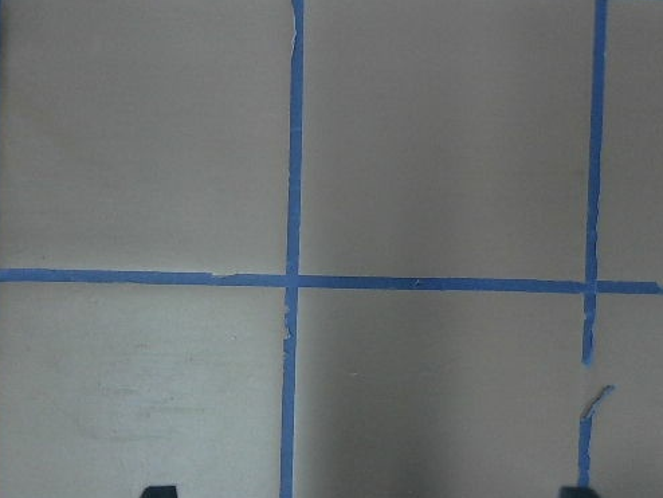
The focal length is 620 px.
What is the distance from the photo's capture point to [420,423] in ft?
1.631

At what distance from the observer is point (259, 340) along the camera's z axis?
49.4 cm

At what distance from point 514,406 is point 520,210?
15.8cm

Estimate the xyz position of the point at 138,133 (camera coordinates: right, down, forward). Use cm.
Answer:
(-15.3, -9.2, 49.4)

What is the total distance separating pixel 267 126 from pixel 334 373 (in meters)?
0.205

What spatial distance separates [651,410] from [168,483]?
0.395 m

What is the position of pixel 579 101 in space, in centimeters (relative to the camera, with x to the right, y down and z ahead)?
(19.8, -11.8, 50.7)

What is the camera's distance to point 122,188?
19.41 inches

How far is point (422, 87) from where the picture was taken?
1.651 feet

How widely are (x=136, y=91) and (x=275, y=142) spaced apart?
0.118 m

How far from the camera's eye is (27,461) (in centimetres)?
48.5

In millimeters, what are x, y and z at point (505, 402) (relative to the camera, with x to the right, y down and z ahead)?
(140, 124, 500)

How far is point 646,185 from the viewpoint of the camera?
50.8 cm

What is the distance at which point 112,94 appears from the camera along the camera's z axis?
494 millimetres

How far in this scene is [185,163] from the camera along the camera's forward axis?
0.495 m

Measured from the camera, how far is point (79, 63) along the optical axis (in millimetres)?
494

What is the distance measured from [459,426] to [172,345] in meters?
0.240

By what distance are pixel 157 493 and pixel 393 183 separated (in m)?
0.389
